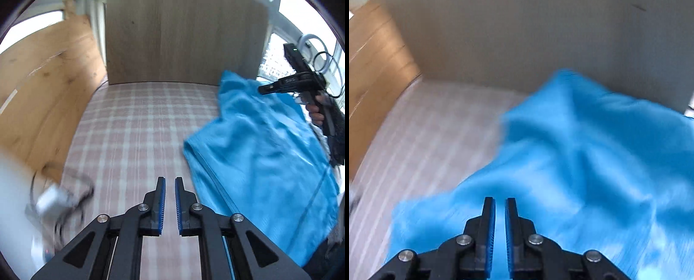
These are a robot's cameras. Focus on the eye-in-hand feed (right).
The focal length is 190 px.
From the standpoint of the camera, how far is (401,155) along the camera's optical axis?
0.320 m

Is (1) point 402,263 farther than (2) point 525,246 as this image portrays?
No

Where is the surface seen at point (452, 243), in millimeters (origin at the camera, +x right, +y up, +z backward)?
(-27, -42, -65)

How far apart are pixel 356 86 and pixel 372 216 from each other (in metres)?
0.303

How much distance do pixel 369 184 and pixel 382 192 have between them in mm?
73

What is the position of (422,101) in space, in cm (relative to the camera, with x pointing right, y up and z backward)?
(-21.9, 9.1, -37.9)

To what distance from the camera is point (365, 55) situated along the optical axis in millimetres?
303

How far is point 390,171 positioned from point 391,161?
2.4 centimetres

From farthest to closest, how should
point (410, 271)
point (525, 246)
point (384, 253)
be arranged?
point (384, 253), point (525, 246), point (410, 271)

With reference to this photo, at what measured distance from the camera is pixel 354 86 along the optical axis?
0.979 feet

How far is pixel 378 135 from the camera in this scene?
0.390 metres

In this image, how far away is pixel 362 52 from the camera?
0.295m

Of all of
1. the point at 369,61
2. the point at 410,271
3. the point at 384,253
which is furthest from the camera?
the point at 369,61

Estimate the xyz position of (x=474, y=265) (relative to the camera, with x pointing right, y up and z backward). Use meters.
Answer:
(-0.016, -0.046, -0.057)

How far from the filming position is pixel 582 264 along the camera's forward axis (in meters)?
0.058

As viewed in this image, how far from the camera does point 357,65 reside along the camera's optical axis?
0.293m

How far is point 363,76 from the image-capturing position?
12.29 inches

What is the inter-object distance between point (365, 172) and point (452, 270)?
1.524 ft

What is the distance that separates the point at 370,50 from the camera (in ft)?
1.026

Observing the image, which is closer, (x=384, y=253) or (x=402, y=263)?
(x=402, y=263)

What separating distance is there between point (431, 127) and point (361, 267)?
34.9 centimetres

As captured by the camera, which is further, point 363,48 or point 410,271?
point 363,48

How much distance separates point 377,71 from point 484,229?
18.77 inches
